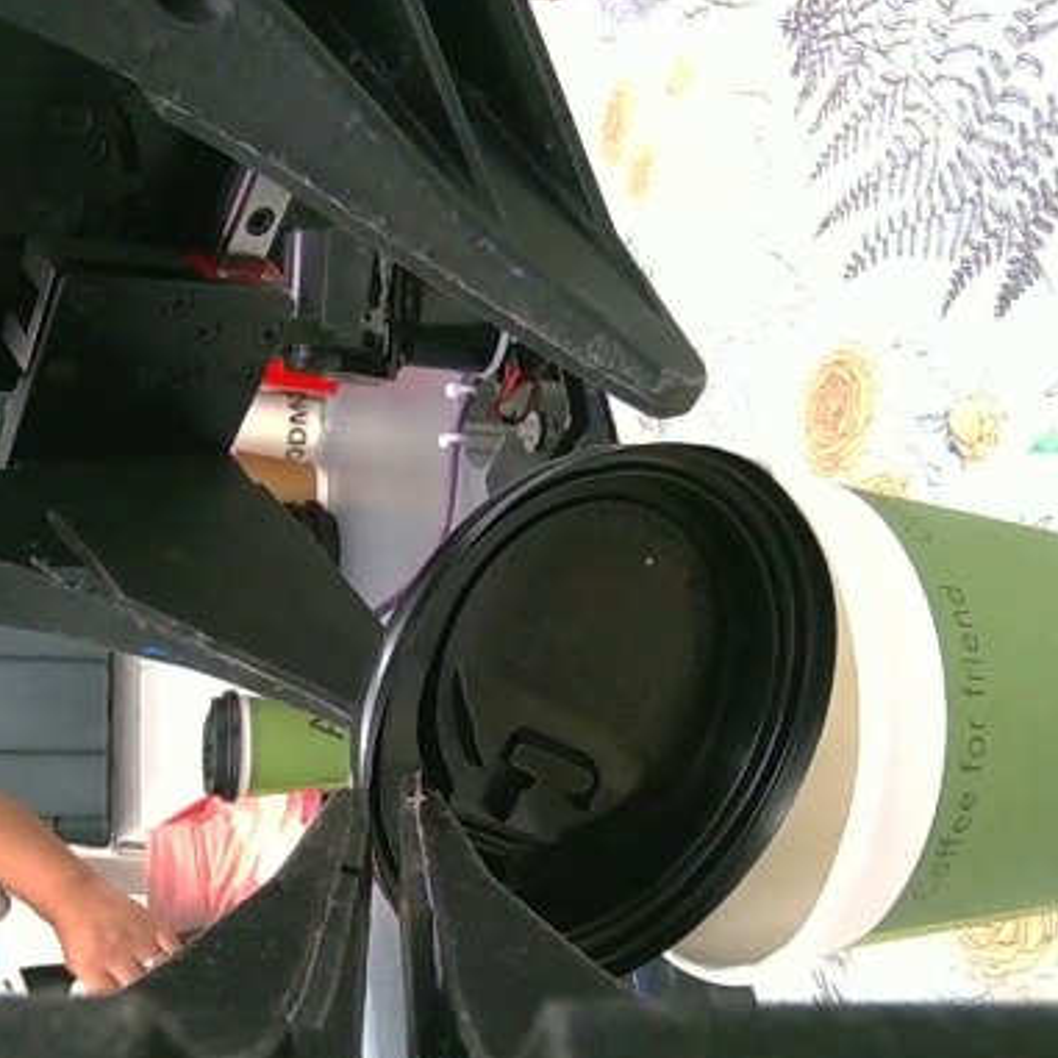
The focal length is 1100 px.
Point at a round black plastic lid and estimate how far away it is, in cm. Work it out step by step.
Position in the image: (606, 667)
Edge pixels: (399, 608), (806, 764)
Apparent size = √((806 − 399)² + (764 − 608)²) = 436 px
True size ≈ 6.2 cm
Depth = focal length × true size ÷ apparent size = 1100 × 6.2 ÷ 436 = 15.6 cm
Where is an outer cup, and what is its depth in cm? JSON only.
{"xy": [1051, 737], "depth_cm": 16.1}
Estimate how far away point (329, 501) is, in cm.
101.4
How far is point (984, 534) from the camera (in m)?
0.178
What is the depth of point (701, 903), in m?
0.161
